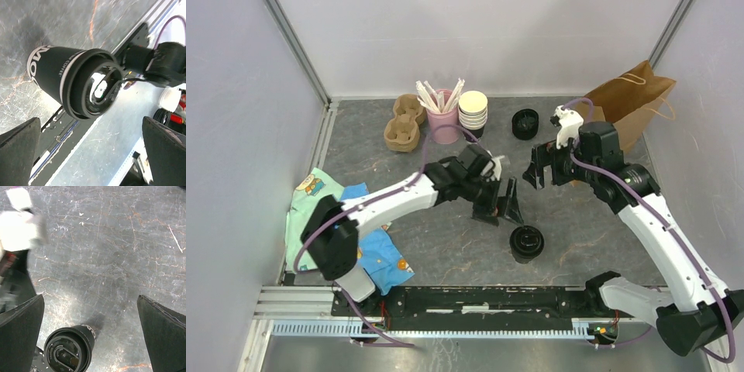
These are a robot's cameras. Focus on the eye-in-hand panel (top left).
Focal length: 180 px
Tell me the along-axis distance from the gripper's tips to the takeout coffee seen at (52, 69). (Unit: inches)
~3.0 inches
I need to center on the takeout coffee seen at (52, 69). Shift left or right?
Left
